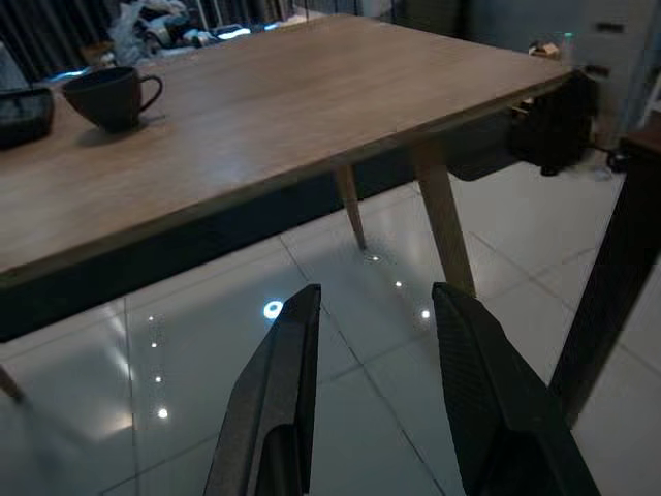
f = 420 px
nearest to cam (the surface at [116, 463]|the surface at [90, 145]): surface at [90, 145]
camera-to-surface at [119, 372] distance (millimetres): 1121
measured depth of the surface at [151, 465] (millimetres): 915
the surface at [509, 103] camera distance (millimetres): 511
camera-to-surface at [521, 393] distance (millimetres): 72
distance the surface at [509, 103] to the surface at [438, 43] (millimetres): 302
the surface at [438, 43] distance to camera (millimetres): 748
spatial distance the surface at [151, 465] to the surface at [116, 463] (millimetres): 83
